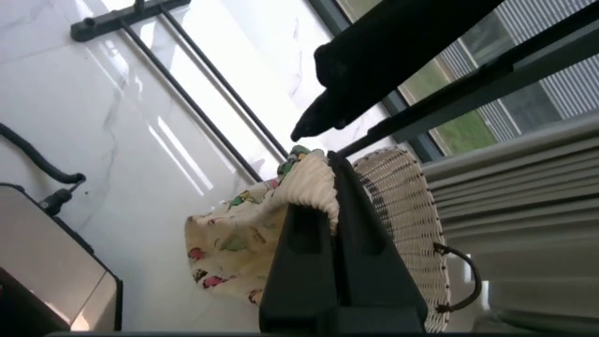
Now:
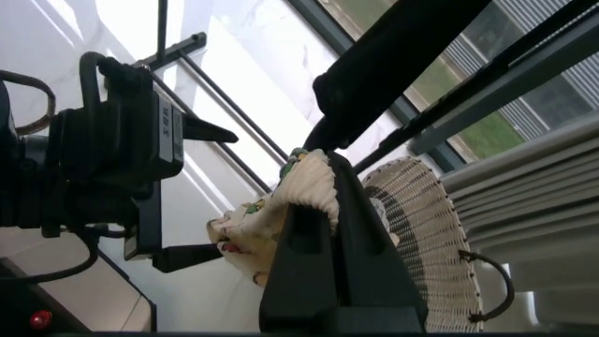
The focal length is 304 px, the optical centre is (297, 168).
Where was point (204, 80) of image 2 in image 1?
[185, 40]
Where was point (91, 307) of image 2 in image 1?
[49, 281]
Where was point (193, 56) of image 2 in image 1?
[175, 13]
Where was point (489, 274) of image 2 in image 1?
[453, 264]
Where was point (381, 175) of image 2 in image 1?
[367, 163]
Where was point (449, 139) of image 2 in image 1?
[430, 131]
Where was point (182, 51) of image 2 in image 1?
[162, 7]
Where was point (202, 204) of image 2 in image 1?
[180, 179]
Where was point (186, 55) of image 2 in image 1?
[167, 12]
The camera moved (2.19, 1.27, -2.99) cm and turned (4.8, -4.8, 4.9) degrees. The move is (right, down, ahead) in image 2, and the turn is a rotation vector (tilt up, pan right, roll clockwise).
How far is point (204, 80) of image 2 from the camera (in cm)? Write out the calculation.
Same point in image 1: (185, 40)
Lens distortion: small
Corrected for the turn = (185, 40) rotated by (-4.8, 4.8, -4.9) degrees = (207, 80)
Disparity in x = 207 - 204 = 3 px, too small to triangulate
Depth ≈ 106.1 cm
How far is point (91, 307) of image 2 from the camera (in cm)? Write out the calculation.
Same point in image 1: (49, 281)
Lens distortion: small
Corrected for the turn = (49, 281) rotated by (-4.8, 4.8, -4.9) degrees = (92, 322)
Disparity in y = 322 - 307 = 15 px
Pixels from centre = 322 - 168 = 154 px
Depth = (focal length × move down - pixels from centre × move ahead) / disparity = (304 × 1.27 - 154 × (-2.99)) / 15 = (386.08 - (-460.46)) / 15 = 846.54 / 15 = 56.4 cm
